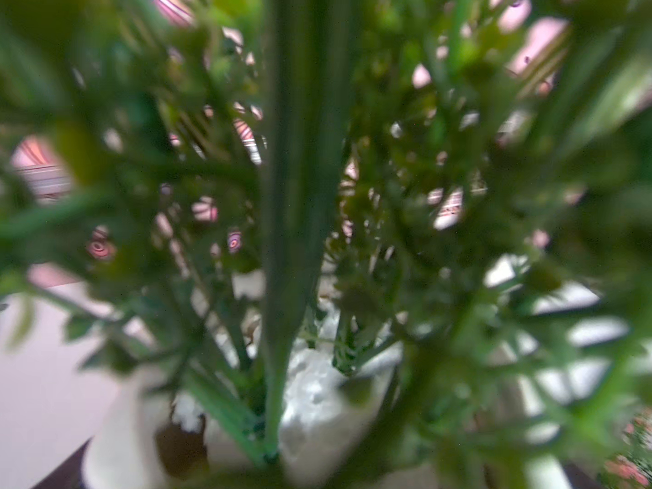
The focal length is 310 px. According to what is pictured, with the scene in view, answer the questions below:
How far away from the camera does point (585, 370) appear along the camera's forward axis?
4.8 cm

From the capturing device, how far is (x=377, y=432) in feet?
0.257

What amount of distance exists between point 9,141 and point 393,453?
3.53 inches

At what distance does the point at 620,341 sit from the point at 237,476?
0.217 ft

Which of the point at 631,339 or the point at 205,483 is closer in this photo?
the point at 631,339

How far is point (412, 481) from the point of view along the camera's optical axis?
0.071m

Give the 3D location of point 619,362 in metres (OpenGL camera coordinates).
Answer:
(0.038, -0.014, -0.041)

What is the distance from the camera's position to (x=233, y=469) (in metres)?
0.068

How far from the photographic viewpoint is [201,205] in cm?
4.5

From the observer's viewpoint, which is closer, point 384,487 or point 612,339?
point 612,339

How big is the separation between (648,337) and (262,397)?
6.4cm

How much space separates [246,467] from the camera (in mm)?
64

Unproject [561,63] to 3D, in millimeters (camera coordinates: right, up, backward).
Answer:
(28, 20, -36)

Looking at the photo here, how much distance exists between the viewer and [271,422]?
7.8 cm

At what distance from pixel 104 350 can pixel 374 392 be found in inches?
2.76

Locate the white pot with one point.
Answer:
[312, 411]

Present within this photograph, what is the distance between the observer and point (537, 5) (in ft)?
0.120
